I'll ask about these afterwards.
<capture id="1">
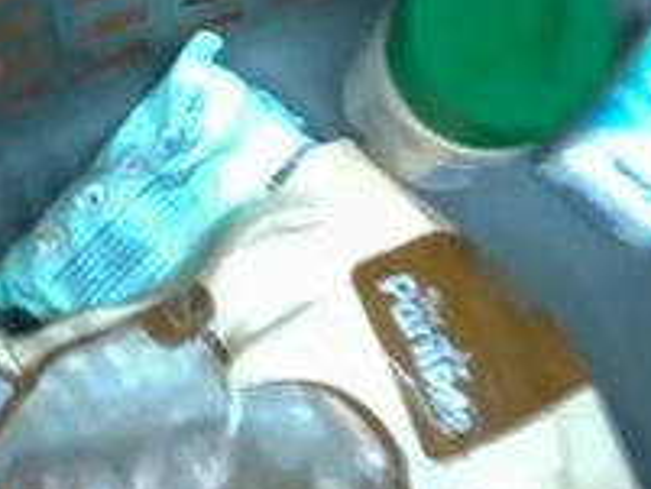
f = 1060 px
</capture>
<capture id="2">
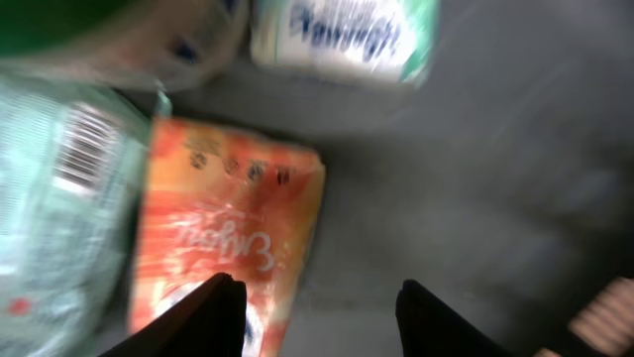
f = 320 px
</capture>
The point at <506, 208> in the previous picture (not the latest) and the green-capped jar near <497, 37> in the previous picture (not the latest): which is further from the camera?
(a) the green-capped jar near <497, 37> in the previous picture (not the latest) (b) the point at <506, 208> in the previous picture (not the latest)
b
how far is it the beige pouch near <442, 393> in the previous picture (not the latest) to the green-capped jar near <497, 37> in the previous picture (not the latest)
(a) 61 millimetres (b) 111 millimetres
b
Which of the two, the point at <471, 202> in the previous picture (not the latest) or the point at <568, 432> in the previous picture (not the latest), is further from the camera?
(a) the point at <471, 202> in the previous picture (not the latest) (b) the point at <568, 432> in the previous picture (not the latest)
a
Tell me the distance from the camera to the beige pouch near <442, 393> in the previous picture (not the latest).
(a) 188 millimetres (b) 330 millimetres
b
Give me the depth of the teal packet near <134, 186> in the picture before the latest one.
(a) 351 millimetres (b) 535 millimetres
a
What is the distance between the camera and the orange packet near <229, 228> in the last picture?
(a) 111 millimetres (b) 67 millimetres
a
